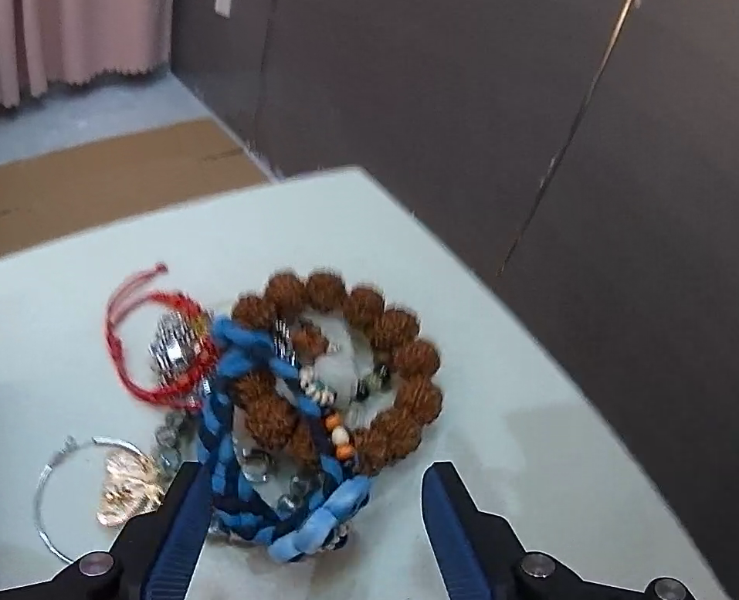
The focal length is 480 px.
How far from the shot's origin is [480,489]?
0.175m

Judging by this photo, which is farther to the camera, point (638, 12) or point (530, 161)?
point (530, 161)

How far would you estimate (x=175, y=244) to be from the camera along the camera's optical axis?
9.07 inches

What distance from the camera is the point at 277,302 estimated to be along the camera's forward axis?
0.190 m

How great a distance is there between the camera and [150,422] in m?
0.161

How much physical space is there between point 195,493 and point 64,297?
0.145 m

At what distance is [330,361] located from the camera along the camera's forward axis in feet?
0.558

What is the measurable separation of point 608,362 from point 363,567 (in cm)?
51.7

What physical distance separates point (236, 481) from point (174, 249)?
0.138 meters

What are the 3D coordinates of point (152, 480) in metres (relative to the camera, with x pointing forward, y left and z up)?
(0.141, 0.073, -0.061)

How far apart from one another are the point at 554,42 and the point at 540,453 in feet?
1.673

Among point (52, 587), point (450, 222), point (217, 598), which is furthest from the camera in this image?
point (450, 222)

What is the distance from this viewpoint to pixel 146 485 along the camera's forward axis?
13.9cm

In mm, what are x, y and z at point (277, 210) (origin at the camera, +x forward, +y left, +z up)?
(267, 52, 52)

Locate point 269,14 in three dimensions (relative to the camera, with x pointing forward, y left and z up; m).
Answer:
(0.916, 0.202, 0.650)

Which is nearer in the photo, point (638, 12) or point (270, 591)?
point (270, 591)

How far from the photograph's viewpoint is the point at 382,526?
15.6cm

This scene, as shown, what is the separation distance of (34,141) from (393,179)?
3.335 feet

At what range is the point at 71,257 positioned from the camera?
0.679ft

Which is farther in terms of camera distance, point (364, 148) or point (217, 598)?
point (364, 148)

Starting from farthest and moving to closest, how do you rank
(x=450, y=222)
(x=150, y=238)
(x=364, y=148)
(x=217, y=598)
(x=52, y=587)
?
(x=364, y=148)
(x=450, y=222)
(x=150, y=238)
(x=217, y=598)
(x=52, y=587)

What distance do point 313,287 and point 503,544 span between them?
13.8cm

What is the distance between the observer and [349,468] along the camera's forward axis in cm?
13.8
